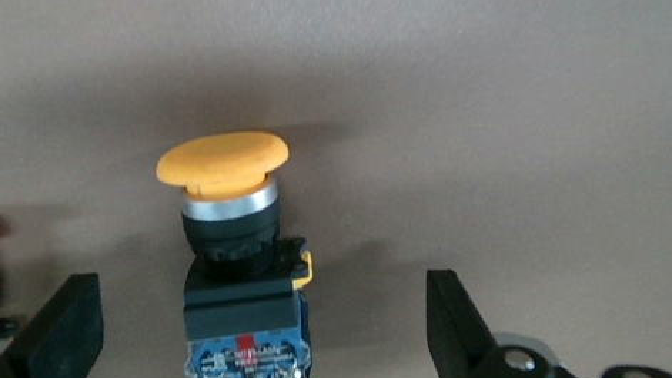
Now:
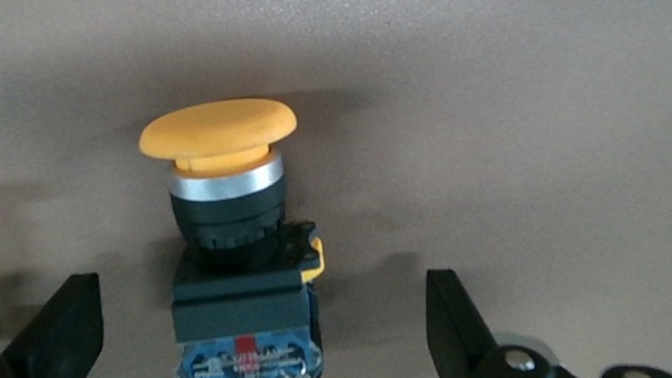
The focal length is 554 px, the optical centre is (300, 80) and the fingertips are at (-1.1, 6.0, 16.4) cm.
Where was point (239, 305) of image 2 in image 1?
[240, 308]
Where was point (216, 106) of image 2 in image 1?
[220, 138]
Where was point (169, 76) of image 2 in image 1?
[180, 106]
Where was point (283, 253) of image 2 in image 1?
[277, 264]
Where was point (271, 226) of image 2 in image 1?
[267, 241]
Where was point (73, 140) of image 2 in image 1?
[97, 166]
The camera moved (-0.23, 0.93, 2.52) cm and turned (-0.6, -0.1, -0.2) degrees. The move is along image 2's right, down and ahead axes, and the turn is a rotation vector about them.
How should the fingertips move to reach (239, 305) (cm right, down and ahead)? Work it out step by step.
Match in image 1: (240, 308)
Lens distortion: small
With the camera's turn undone = (240, 308) rotated by (0.6, 0.1, 0.2) degrees = (240, 301)
Disparity in y = 301 − 305 = -4 px, too small to triangulate
Estimated depth ≈ 13.8 cm
Right of the camera = (x − centre x) × depth ÷ focal length = (239 − 300) × 13.8 ÷ 554 = -1.5 cm
Down from the camera = (y − centre y) × depth ÷ focal length = (305 − 80) × 13.8 ÷ 554 = 5.6 cm
Offset = (right, down, depth) − fingertips = (-1.5, 5.6, 13.8) − (-1.1, 6.0, 16.4) = (-0.4, -0.4, -2.6) cm
Between the fingers? maybe
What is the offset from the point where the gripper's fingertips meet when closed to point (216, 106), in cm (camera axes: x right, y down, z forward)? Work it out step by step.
Match in image 1: (220, 138)
Lens distortion: small
With the camera's turn undone = (220, 138) rotated by (0.6, 0.1, 0.2) degrees = (221, 132)
Disparity in y = 132 − 106 = 26 px
Pixels from centre = 132 − 80 = 52 px
Depth = (focal length × move down − pixels from centre × move ahead) ÷ disparity = (554 × 0.93 − 52 × 2.52) ÷ 26 = (515.22 − 131.04) ÷ 26 = 384.18 ÷ 26 = 14.8 cm
Right of the camera = (x − centre x) × depth ÷ focal length = (216 − 300) × 14.8 ÷ 554 = -2.2 cm
Down from the camera = (y − centre y) × depth ÷ focal length = (106 − 80) × 14.8 ÷ 554 = 0.7 cm
Offset = (right, down, depth) − fingertips = (-2.2, 0.7, 14.8) − (-1.1, 6.0, 16.4) = (-1.1, -5.3, -1.6) cm
Between the fingers? no
